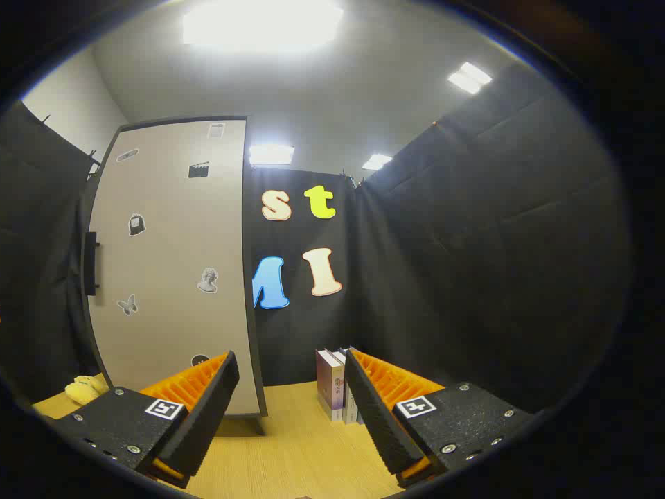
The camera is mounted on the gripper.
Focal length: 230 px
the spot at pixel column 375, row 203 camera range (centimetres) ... 117
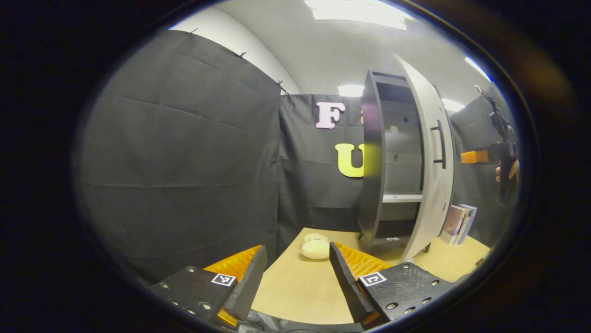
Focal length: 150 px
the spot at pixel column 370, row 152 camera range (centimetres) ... 65
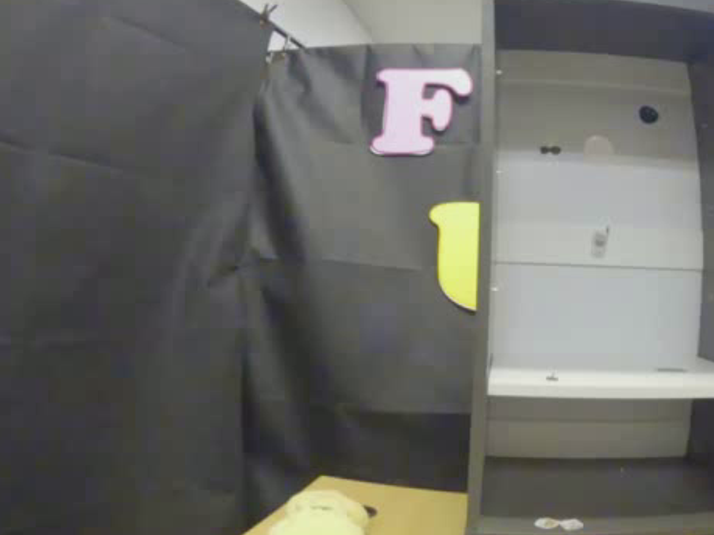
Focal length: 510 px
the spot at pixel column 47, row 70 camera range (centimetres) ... 78
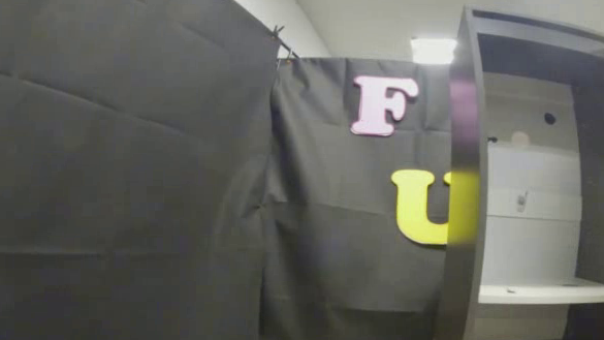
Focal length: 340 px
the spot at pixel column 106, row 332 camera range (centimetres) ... 58
